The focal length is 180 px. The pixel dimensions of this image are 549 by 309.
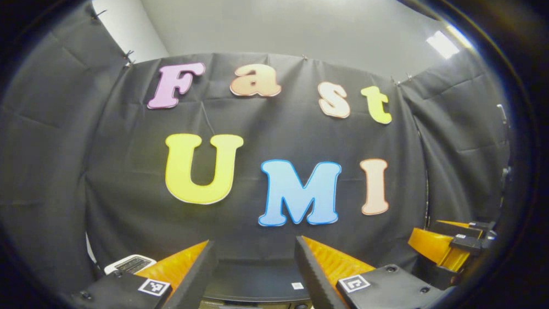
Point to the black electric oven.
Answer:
(250, 303)

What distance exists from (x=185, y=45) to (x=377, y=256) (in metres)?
3.240

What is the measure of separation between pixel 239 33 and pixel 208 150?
2.071 m

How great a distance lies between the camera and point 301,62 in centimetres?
93.5

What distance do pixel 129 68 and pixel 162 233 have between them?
3.877ft

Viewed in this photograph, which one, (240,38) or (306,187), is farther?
(240,38)

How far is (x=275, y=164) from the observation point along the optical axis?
72.9 cm

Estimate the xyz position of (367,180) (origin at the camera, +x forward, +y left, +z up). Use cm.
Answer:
(77.6, -46.3, -13.9)

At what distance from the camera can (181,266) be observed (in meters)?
0.080

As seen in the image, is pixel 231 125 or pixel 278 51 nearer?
pixel 231 125

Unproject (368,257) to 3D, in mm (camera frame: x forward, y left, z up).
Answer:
(643, -497, -563)

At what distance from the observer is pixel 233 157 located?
0.718 meters

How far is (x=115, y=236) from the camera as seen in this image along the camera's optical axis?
19.91 inches

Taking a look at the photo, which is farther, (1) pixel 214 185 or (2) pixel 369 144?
(2) pixel 369 144

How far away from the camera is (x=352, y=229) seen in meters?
0.712

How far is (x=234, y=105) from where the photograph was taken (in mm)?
800

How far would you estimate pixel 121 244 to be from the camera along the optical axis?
507 millimetres

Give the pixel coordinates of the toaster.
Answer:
[130,264]

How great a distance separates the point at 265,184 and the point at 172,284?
658 mm
